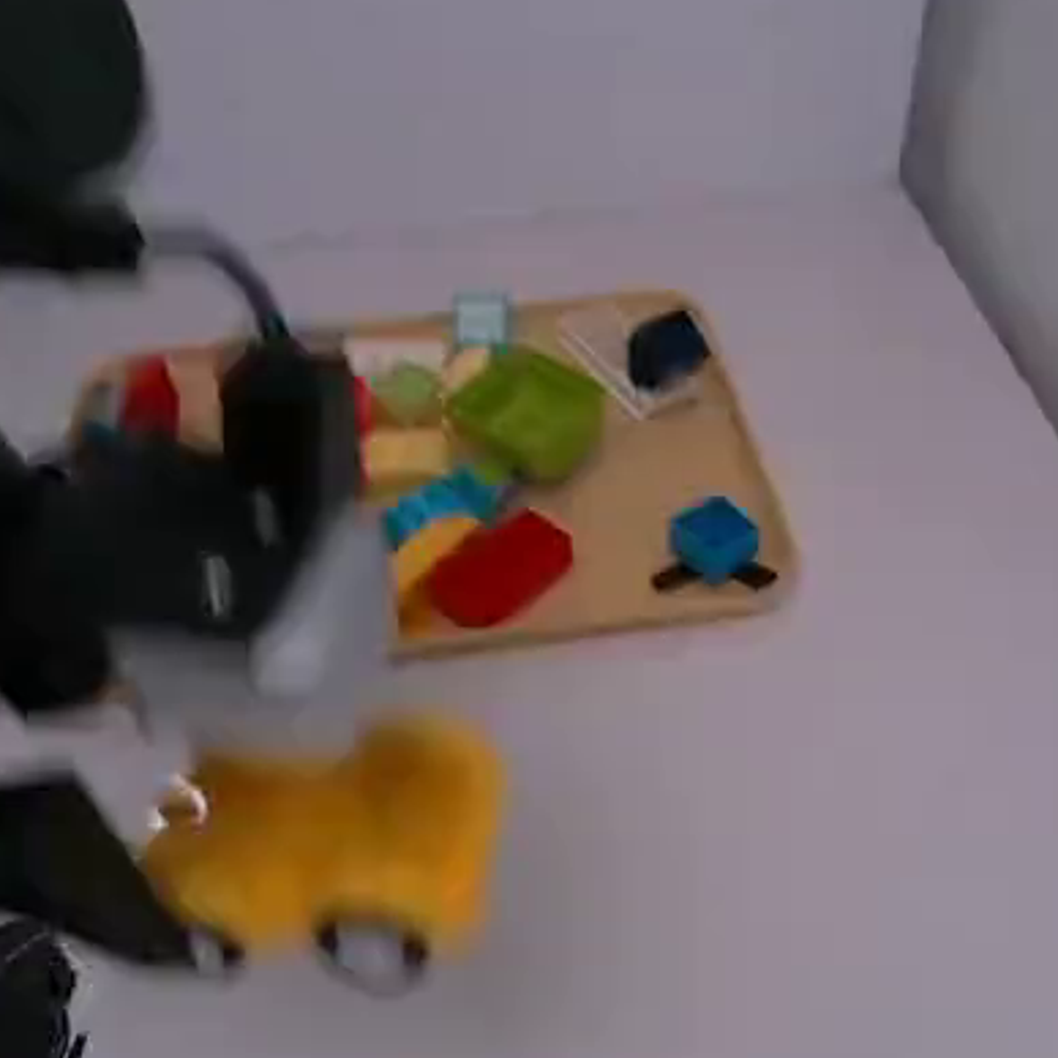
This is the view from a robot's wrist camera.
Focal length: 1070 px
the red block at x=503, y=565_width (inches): 1.7
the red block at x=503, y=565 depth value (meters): 0.505
